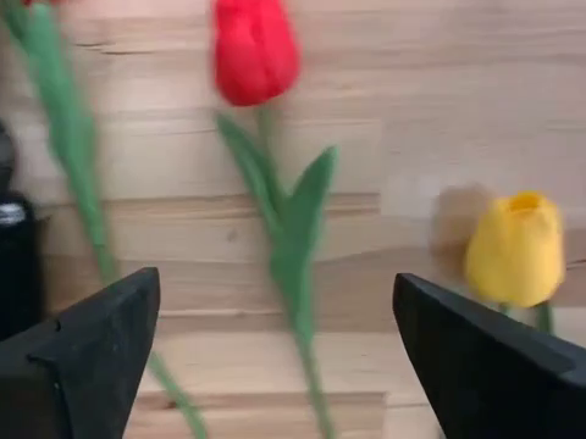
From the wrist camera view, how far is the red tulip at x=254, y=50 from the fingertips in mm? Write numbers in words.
Eighty-eight millimetres.
